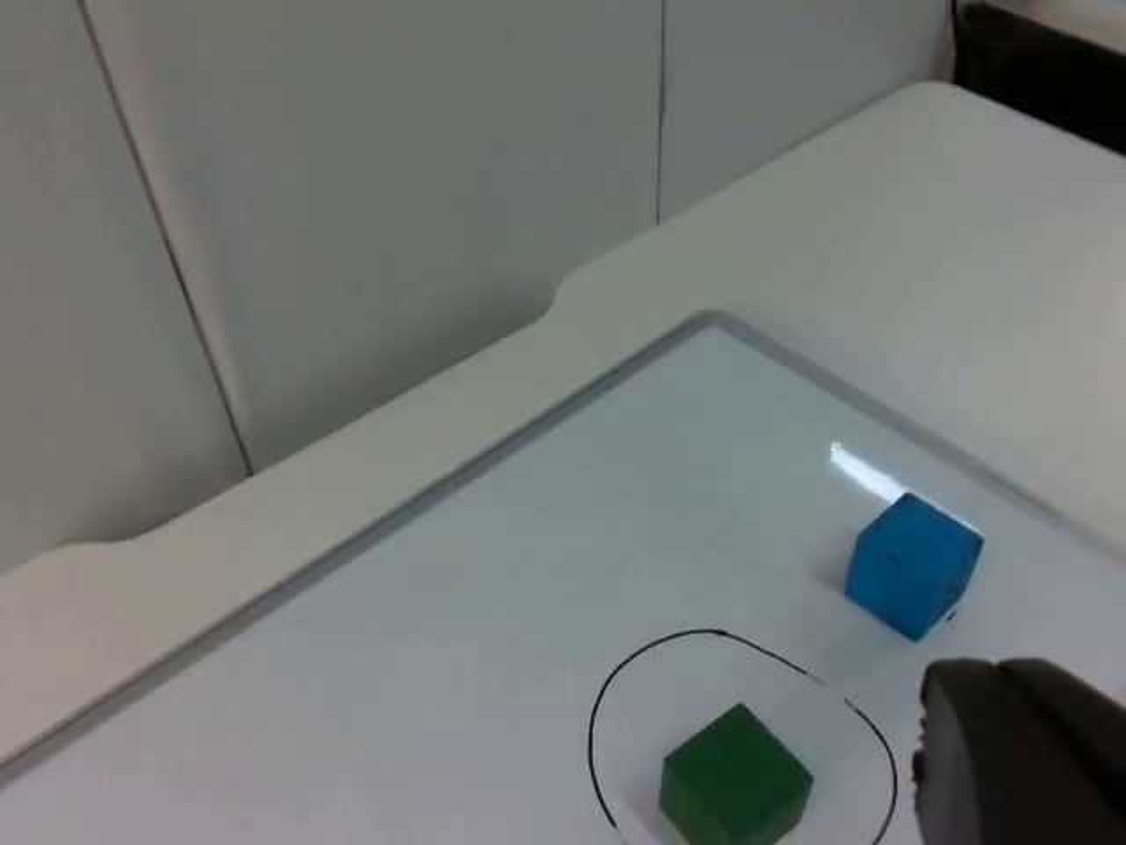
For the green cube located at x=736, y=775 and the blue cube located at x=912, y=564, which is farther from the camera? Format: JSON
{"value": "blue cube"}
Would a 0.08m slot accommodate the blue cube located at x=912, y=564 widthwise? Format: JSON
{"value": true}
